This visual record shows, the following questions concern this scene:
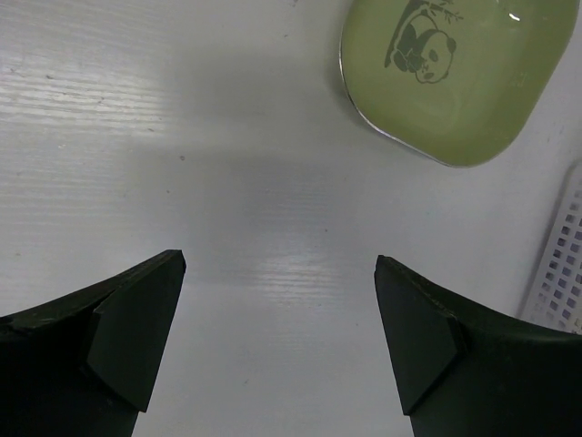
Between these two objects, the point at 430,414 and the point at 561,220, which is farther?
the point at 561,220

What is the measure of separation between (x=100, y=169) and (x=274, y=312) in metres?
0.151

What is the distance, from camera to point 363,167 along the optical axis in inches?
9.88

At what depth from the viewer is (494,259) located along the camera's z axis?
311mm

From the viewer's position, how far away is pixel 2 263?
0.206 meters

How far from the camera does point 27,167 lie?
19.6cm

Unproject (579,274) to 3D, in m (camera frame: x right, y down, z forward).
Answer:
(0.224, 0.041, 0.274)

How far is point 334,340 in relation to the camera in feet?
0.951

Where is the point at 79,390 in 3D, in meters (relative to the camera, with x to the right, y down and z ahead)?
(-0.048, 0.038, 0.079)

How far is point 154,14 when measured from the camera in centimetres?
19.1

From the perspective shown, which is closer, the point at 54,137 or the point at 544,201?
the point at 54,137

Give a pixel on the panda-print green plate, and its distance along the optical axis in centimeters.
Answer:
(455,68), 24.7 centimeters

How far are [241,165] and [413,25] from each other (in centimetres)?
14.4

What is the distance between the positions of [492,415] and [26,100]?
237 mm

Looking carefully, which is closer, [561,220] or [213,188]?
[213,188]

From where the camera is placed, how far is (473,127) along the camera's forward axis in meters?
0.256

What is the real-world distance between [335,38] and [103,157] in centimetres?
15.7

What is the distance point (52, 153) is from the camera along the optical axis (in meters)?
0.197
